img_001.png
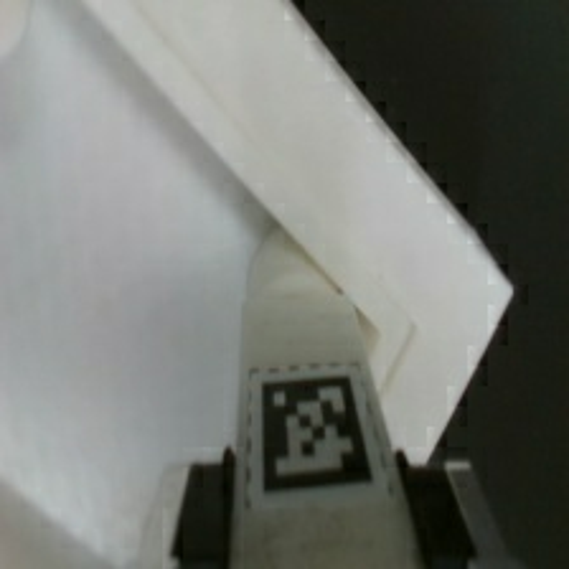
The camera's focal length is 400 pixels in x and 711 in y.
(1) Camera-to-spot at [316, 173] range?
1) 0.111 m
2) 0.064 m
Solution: 1
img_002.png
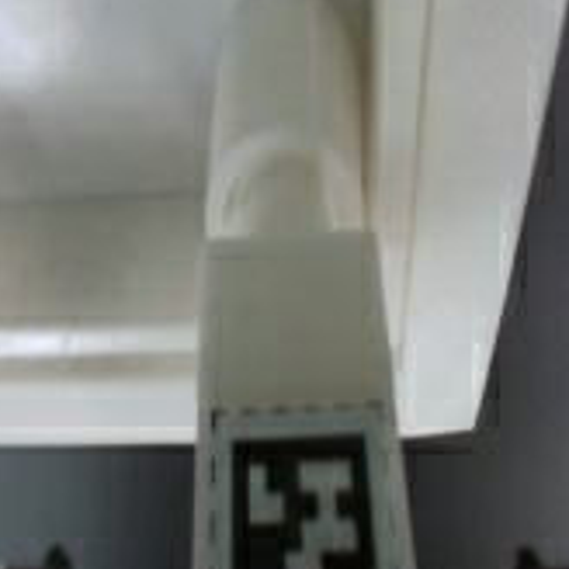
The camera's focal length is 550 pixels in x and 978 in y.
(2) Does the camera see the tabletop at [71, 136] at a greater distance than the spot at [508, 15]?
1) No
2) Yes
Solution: 2
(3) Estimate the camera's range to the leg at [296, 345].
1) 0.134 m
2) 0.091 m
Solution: 2
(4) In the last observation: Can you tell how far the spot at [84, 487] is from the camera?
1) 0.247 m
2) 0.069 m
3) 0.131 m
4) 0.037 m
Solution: 1
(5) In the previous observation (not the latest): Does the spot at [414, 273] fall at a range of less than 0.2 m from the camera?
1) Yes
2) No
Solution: 1
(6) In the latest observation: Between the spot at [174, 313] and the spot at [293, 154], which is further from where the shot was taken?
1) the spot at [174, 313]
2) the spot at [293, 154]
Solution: 1
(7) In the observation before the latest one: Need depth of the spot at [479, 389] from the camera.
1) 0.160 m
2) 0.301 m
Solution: 1
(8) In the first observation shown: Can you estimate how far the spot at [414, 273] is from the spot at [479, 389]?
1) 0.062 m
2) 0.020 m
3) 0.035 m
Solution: 1
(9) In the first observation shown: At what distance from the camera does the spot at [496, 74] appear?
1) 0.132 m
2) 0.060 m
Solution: 1
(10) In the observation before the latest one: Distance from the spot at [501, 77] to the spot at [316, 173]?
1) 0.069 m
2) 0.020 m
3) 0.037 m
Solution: 1
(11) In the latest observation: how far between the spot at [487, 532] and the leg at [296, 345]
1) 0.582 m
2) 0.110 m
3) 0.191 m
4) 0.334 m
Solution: 3
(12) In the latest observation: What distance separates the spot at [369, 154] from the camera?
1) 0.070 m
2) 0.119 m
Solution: 2
